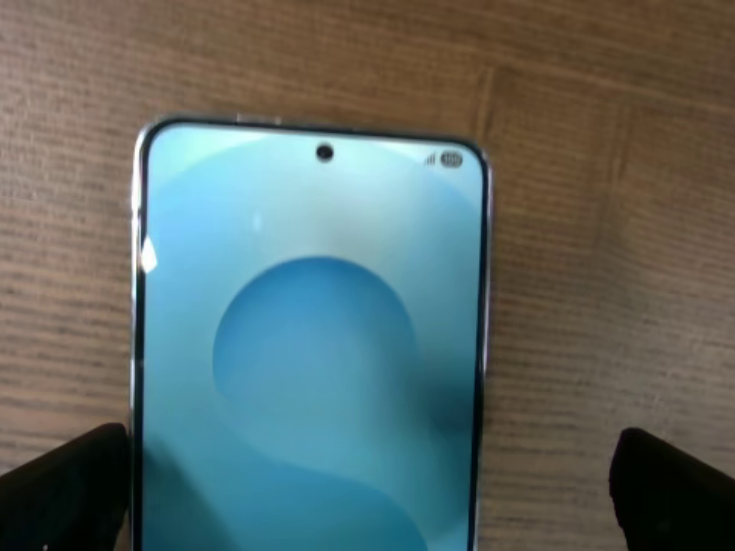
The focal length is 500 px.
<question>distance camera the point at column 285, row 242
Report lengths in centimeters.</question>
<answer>10</answer>
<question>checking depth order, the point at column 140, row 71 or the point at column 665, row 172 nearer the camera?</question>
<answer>point at column 140, row 71</answer>
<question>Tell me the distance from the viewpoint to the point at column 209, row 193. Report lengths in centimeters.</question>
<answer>10</answer>
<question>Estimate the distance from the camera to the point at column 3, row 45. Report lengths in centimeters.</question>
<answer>10</answer>
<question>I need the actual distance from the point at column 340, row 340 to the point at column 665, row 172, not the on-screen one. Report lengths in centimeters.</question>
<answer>9</answer>
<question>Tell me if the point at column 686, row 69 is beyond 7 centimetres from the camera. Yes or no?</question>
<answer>yes</answer>
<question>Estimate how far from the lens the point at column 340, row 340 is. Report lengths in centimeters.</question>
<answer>10</answer>
